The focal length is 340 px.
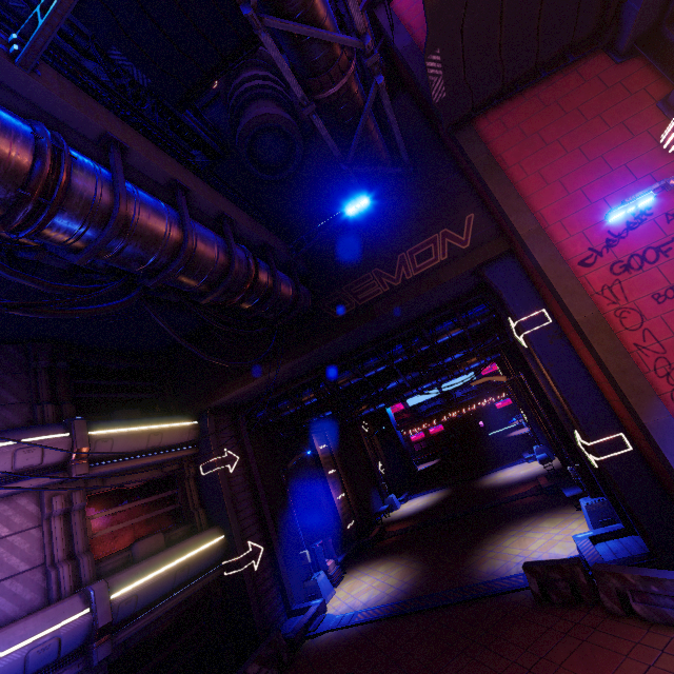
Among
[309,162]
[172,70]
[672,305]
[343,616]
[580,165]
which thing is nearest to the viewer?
[672,305]

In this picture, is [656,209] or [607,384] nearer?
[656,209]

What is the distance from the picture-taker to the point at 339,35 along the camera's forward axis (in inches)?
299

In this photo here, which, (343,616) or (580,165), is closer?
(580,165)

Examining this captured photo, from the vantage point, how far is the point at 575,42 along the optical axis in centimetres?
852

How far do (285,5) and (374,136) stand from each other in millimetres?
4627

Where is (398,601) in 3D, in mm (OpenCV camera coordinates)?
(2198, 9450, 12023)

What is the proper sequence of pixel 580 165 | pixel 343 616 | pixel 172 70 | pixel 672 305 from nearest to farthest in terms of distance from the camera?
1. pixel 672 305
2. pixel 580 165
3. pixel 172 70
4. pixel 343 616

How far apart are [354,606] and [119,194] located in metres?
15.6

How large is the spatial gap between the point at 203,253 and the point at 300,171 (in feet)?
29.5

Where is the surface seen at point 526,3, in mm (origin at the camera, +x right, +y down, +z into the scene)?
(4069, -7175, 7254)

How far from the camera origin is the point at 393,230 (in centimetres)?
1238

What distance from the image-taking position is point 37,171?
5.04 metres

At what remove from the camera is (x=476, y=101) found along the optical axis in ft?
30.1

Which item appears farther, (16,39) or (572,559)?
(572,559)

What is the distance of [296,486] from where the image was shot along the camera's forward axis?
742 inches

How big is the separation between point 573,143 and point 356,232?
6.96 meters

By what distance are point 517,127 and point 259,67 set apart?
40.1 ft

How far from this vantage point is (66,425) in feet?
33.9

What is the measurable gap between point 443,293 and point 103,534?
14.0m

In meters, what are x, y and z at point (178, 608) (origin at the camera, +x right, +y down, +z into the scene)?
(-5.52, 9.44, 11.73)

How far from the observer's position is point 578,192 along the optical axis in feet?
27.4

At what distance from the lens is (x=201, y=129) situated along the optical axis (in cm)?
1681
